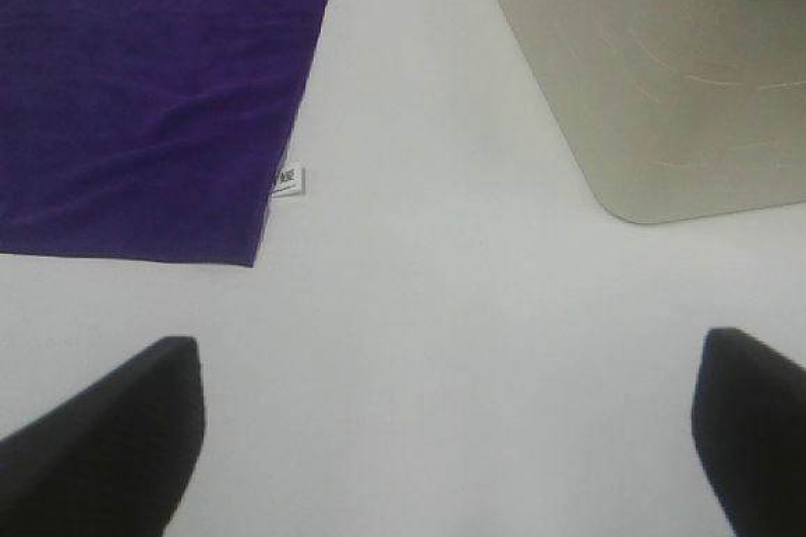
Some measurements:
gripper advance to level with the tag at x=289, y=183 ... 0.33 m
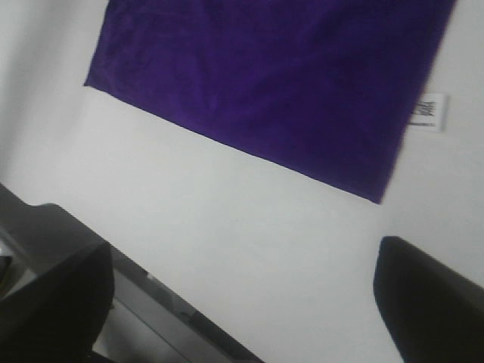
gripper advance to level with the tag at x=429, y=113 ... 0.13 m
